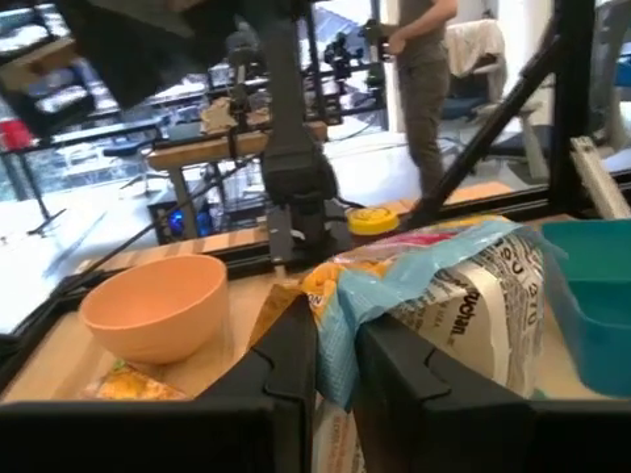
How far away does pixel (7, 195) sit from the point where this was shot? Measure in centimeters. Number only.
432.8

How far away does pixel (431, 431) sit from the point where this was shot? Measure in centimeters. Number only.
5.4

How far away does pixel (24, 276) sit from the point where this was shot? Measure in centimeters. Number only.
309.0

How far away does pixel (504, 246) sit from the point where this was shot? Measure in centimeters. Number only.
10.7

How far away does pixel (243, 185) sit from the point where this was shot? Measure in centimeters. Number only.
323.6

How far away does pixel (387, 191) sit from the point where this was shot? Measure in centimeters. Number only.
337.7

